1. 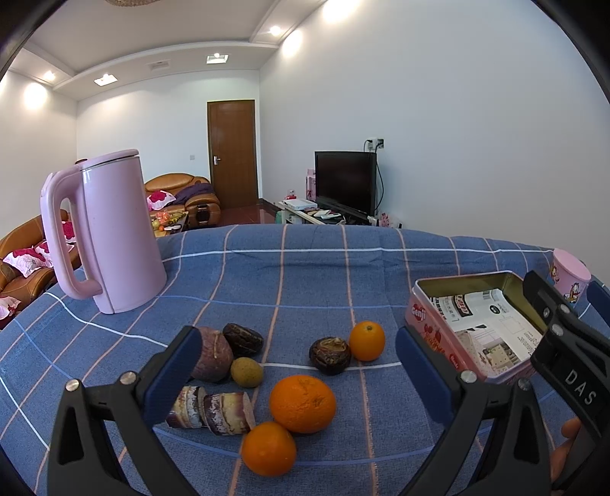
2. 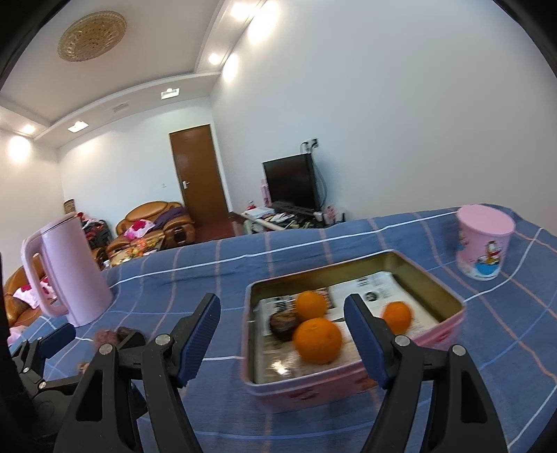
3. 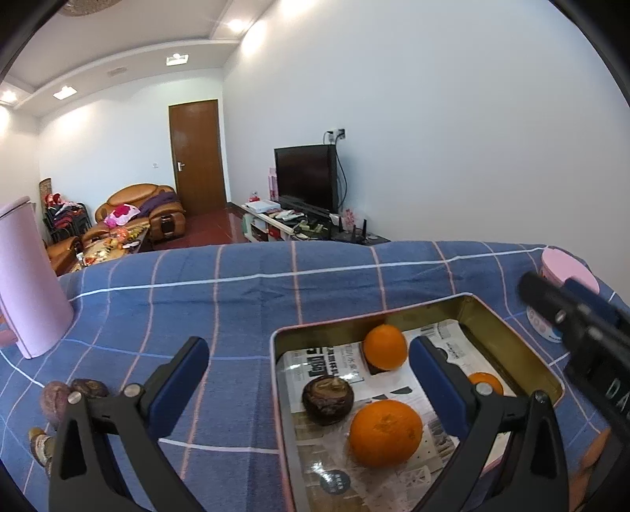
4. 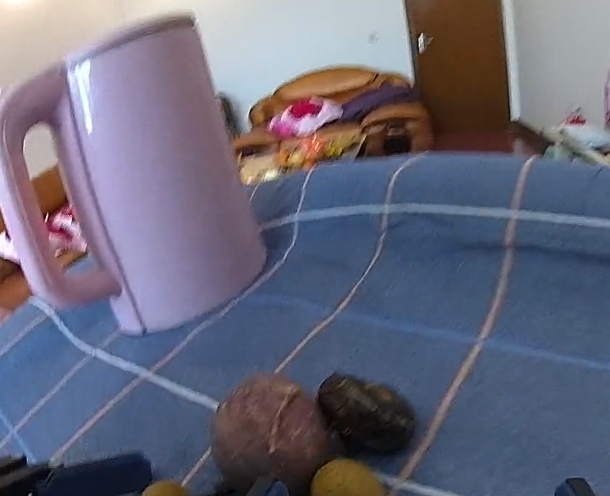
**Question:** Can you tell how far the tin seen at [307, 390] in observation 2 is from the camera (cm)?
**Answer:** About 12.4 centimetres.

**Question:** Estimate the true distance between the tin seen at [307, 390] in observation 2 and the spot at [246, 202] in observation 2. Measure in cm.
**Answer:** It comes to 341.0 centimetres.

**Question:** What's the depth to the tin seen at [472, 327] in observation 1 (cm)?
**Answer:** Estimated at 21.8 centimetres.

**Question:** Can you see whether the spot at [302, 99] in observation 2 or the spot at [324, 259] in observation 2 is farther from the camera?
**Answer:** the spot at [302, 99] in observation 2

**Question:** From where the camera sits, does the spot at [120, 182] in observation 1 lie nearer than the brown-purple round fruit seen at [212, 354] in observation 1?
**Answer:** no

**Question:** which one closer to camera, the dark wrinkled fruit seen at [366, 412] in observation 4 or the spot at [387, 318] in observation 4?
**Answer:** It's the dark wrinkled fruit seen at [366, 412] in observation 4.

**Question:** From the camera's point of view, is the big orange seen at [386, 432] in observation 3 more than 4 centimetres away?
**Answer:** yes

